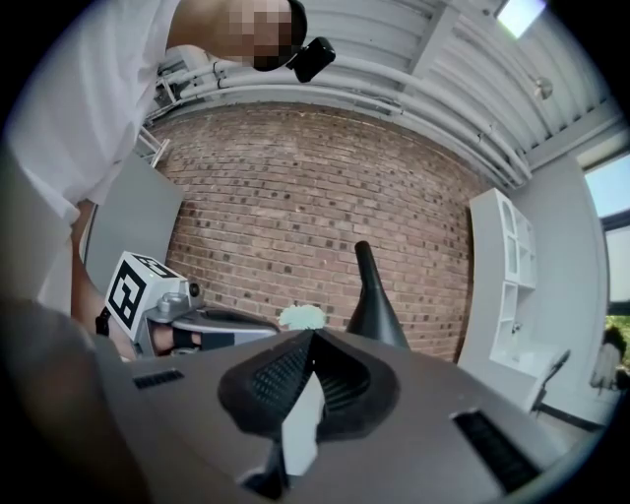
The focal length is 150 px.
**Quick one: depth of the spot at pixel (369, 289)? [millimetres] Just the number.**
317

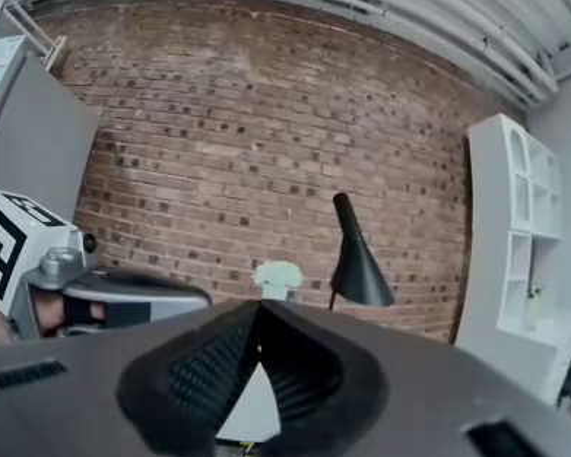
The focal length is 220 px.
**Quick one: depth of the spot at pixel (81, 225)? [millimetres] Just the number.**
797

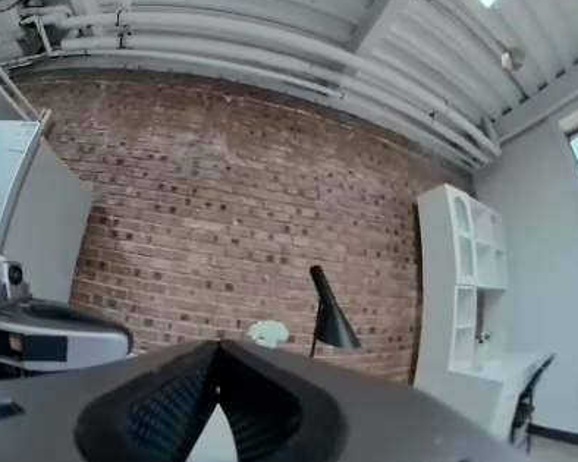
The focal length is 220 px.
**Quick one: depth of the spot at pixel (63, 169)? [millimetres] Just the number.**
524

